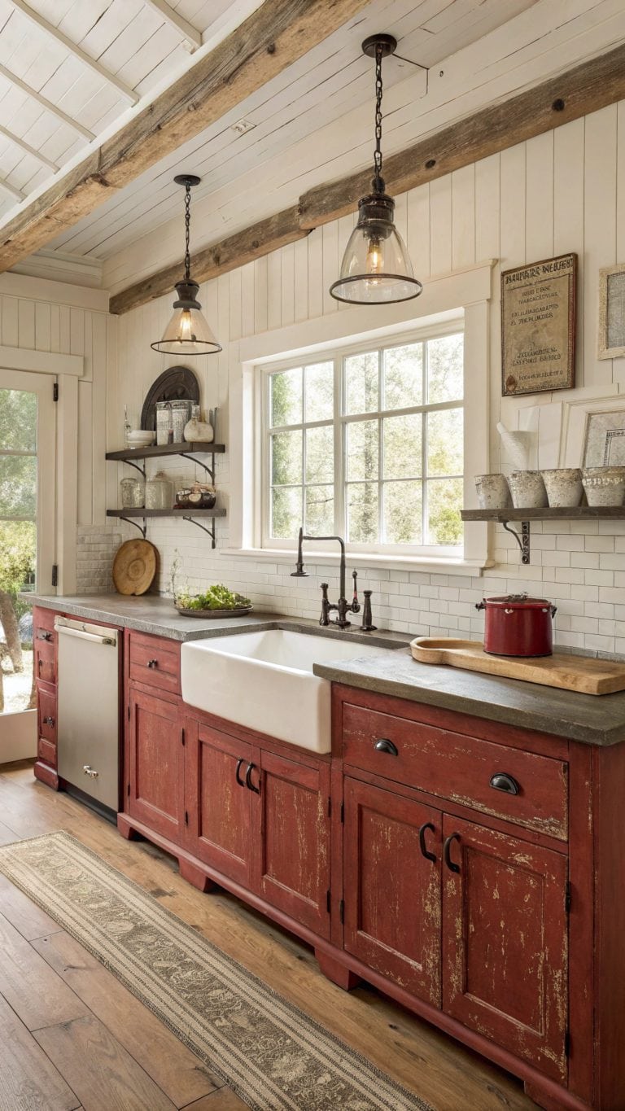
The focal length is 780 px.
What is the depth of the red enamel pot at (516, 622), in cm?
234.6
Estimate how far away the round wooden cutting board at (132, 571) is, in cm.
487.1
